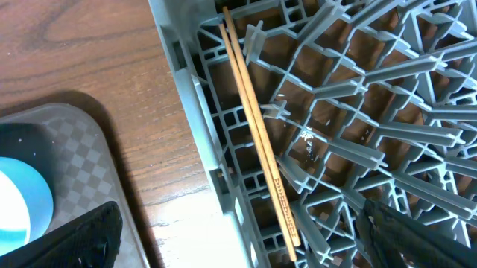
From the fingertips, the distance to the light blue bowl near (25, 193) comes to 22.7 cm.
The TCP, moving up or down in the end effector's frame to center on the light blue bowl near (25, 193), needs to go 6.9 cm down.
